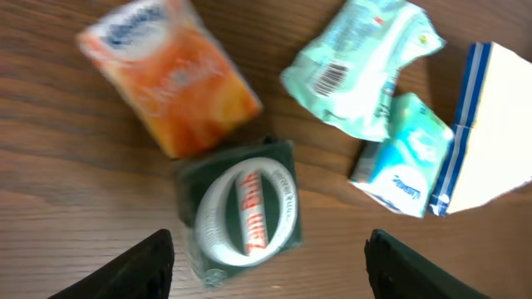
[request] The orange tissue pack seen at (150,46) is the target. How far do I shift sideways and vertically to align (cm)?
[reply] left by 5.1, then up by 6.1
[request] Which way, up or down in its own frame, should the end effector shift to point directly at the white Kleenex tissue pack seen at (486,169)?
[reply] down
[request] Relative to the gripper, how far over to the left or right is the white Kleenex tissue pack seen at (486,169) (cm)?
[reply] right by 16.3
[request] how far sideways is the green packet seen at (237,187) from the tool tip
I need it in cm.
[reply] left by 1.5
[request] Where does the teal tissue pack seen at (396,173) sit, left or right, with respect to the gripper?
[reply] right
